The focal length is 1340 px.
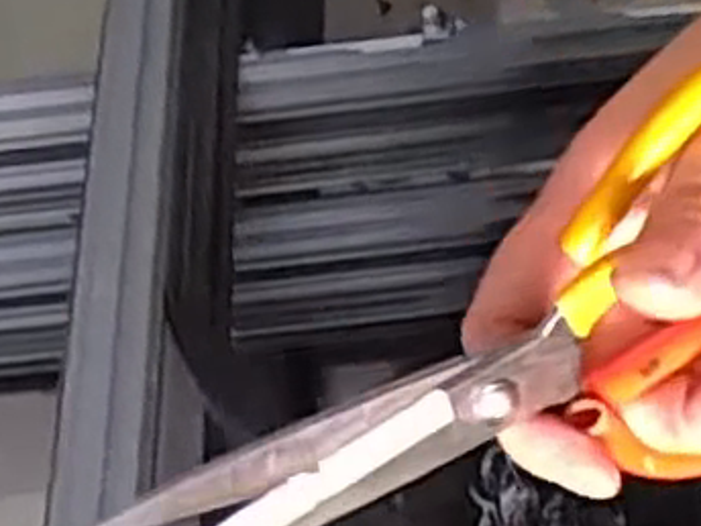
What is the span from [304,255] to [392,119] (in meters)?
0.11

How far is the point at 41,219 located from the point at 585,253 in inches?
26.84

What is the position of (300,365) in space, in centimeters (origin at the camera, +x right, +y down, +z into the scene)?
(-3.6, 7.6, 100.7)

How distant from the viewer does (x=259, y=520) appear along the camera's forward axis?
262mm

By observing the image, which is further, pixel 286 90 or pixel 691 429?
pixel 286 90

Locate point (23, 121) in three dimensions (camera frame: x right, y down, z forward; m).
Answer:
(-0.202, -0.088, 0.862)

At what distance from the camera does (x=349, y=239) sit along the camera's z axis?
0.88m

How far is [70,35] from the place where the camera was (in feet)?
4.79

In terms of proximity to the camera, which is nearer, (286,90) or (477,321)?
(477,321)

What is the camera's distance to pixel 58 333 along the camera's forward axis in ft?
3.06

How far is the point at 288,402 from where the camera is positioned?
1.01 metres

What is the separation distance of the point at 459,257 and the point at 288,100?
0.495 feet

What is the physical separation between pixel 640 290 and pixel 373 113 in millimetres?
626

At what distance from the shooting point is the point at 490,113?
2.800 ft

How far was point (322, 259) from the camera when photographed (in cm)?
88.5

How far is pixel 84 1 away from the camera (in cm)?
148.5

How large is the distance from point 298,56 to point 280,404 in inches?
11.45

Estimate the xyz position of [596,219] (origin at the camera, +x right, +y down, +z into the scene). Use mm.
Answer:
(49, -9, 264)

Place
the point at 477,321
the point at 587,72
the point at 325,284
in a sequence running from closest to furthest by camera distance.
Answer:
the point at 477,321
the point at 587,72
the point at 325,284

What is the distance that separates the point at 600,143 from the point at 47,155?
25.69 inches

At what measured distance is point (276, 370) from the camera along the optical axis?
39.46 inches

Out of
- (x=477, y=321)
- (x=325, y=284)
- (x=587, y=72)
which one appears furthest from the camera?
(x=325, y=284)

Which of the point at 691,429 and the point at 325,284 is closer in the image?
the point at 691,429
